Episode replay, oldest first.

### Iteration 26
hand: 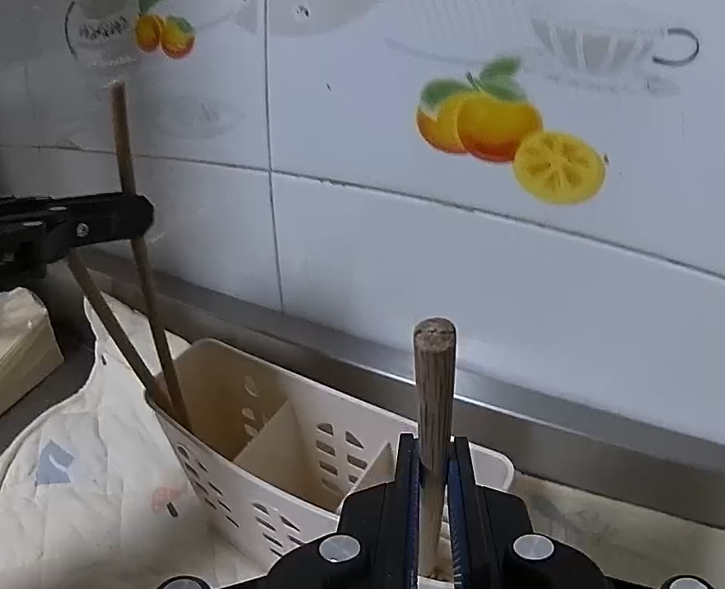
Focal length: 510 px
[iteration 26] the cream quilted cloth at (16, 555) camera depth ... 30 cm.
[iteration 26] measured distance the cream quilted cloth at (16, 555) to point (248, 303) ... 29 cm.

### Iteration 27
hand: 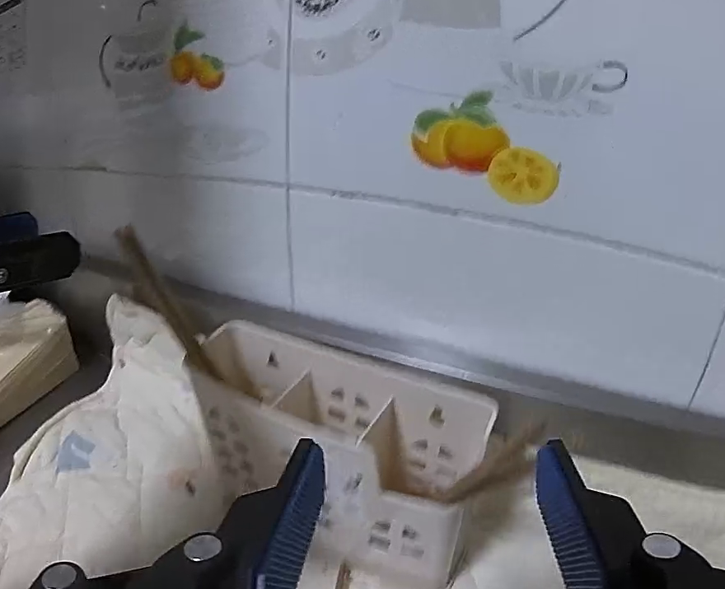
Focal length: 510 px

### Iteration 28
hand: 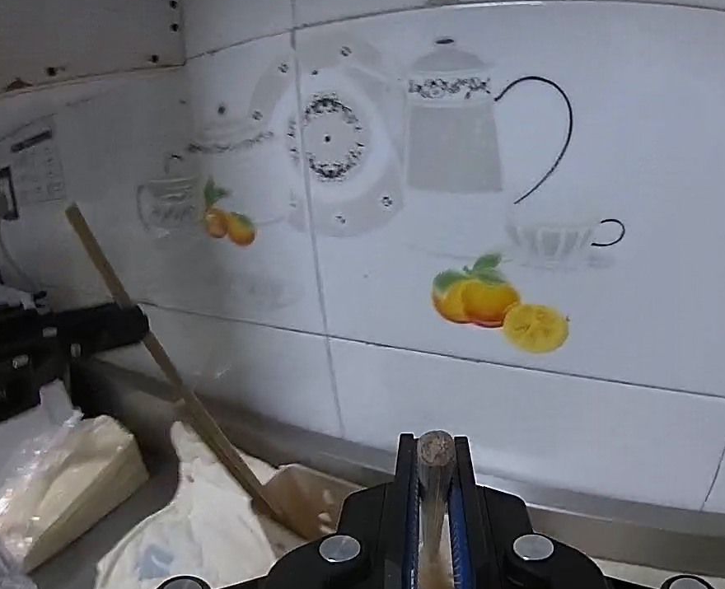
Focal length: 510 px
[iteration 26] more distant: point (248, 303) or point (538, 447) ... Point (248, 303).

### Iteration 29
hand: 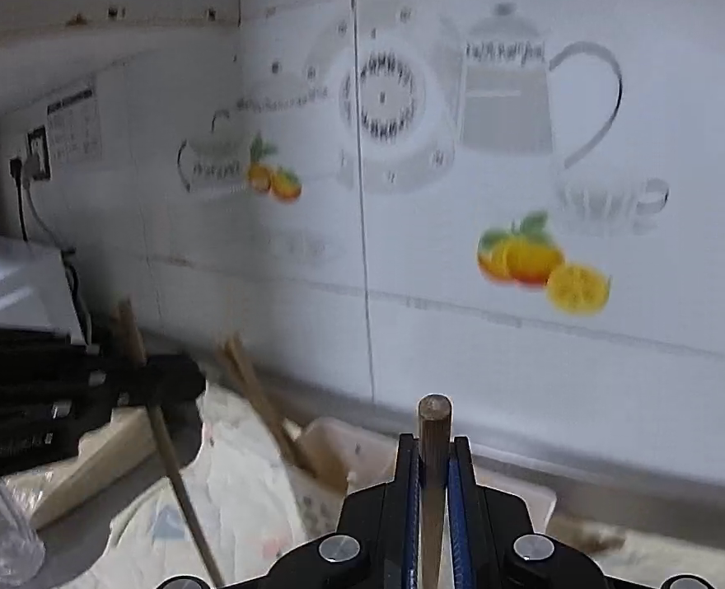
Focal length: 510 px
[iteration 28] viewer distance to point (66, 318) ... 20 cm.
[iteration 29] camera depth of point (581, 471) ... 36 cm.
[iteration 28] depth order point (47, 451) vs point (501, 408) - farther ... Point (47, 451).
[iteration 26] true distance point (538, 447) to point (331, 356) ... 15 cm.
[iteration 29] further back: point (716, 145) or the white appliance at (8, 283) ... The white appliance at (8, 283).
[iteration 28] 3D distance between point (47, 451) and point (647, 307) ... 64 cm.
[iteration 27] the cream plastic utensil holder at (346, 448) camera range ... 26 cm.
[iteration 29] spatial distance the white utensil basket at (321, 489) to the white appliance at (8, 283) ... 48 cm.
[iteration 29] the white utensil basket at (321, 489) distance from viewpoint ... 33 cm.
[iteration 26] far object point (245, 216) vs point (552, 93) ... Point (245, 216).
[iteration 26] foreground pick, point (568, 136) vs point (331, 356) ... Point (568, 136).
